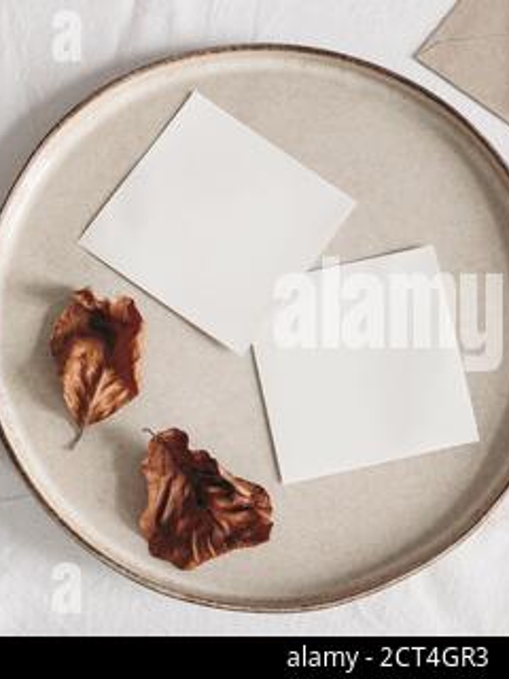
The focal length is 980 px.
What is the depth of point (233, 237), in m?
0.543
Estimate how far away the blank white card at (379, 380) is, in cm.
54.6
